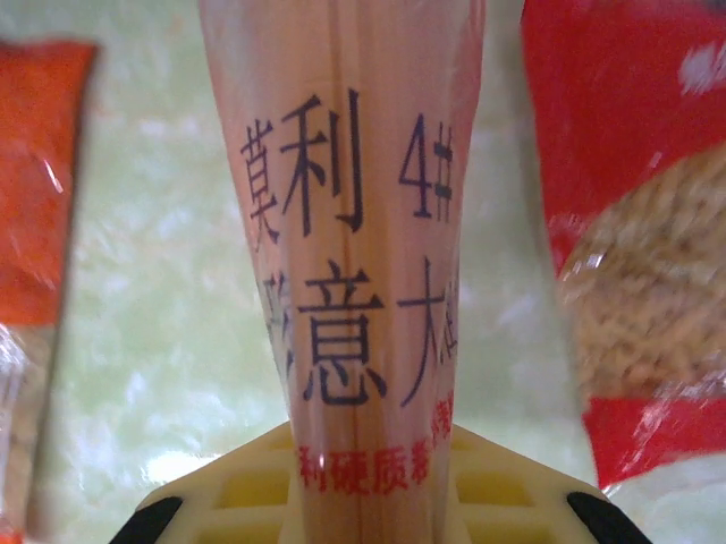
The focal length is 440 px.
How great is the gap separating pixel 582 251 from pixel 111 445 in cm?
26.5

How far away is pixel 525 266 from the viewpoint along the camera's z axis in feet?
0.73

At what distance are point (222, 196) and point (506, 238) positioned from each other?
15.1 centimetres

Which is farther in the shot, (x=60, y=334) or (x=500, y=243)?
(x=60, y=334)

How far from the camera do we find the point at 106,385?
0.24 m

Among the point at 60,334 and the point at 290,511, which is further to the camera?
the point at 60,334

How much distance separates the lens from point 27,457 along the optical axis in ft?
0.77

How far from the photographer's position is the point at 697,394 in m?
0.18

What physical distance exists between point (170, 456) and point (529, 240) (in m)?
0.22

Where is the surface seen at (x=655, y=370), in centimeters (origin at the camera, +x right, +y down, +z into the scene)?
(12.4, 4.2, 18.8)

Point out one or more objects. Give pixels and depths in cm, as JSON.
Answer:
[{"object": "dark blue spaghetti pack", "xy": [357, 227], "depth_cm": 5.7}]

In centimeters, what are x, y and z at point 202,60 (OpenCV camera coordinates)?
(-9.0, -11.7, 24.2)

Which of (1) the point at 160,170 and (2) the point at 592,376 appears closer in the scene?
(2) the point at 592,376

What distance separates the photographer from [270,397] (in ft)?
0.77

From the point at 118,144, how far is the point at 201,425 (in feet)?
0.54

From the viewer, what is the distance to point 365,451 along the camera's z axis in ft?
0.18

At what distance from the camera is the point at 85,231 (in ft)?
0.81

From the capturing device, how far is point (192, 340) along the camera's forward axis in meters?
0.24
